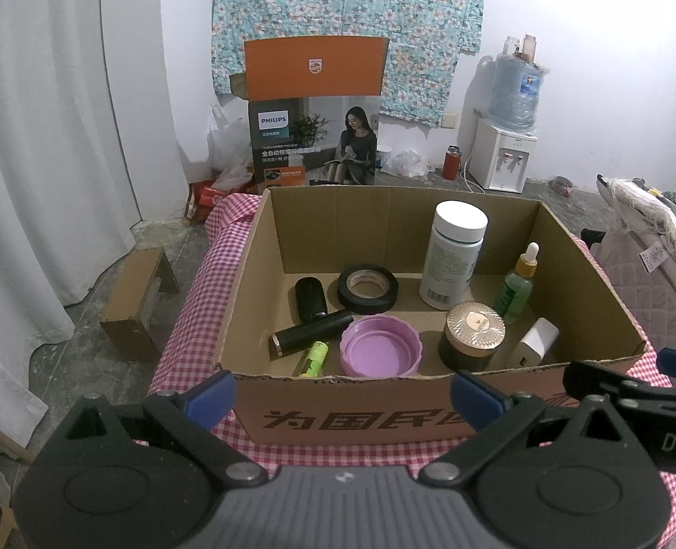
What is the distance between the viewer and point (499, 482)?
0.050m

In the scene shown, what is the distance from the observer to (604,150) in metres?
1.615

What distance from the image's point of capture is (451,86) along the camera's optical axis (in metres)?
1.546

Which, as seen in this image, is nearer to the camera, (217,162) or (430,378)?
(430,378)

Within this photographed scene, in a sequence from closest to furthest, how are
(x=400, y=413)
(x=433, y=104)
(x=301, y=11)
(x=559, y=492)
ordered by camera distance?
1. (x=559, y=492)
2. (x=400, y=413)
3. (x=301, y=11)
4. (x=433, y=104)

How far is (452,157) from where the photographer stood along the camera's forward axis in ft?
5.477

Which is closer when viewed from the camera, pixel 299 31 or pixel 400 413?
pixel 400 413

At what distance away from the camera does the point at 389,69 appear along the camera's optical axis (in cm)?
149.5

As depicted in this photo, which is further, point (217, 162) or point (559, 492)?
point (217, 162)

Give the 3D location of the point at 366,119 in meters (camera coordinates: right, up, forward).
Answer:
(0.095, 0.531, 1.064)

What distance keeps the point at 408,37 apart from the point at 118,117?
1404mm

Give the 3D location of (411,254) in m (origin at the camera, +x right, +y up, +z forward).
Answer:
(0.083, 0.024, 0.375)

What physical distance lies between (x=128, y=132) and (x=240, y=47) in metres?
0.725

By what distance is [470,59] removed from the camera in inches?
56.18

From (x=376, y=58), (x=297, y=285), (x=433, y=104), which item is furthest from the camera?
(x=433, y=104)

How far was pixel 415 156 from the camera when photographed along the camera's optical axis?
1.652 m

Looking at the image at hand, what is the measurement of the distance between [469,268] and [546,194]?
1.882 metres

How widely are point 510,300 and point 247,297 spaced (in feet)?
0.827

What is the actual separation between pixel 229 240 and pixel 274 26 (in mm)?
1507

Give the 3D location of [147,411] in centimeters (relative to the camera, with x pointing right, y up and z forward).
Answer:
(-5.2, -3.6, 7.5)

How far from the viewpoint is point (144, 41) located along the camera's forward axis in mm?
874

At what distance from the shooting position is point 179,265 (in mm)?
1136

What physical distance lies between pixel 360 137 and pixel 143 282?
836 mm
